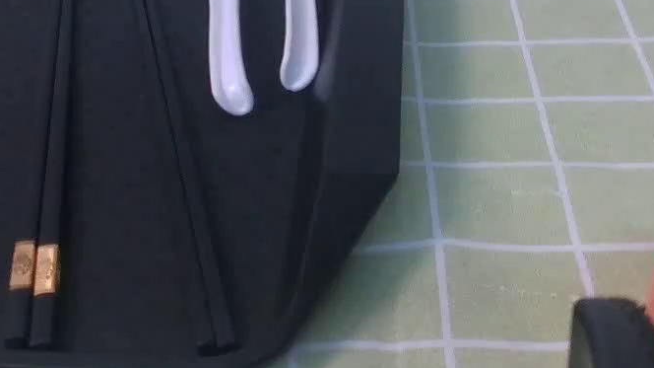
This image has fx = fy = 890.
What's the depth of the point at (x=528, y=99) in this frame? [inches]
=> 13.4
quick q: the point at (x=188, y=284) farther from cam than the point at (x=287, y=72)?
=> No
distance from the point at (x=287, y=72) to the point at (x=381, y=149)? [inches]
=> 2.8
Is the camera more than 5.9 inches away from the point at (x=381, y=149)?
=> Yes
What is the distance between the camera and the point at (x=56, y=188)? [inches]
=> 12.1
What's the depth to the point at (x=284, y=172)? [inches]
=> 12.3
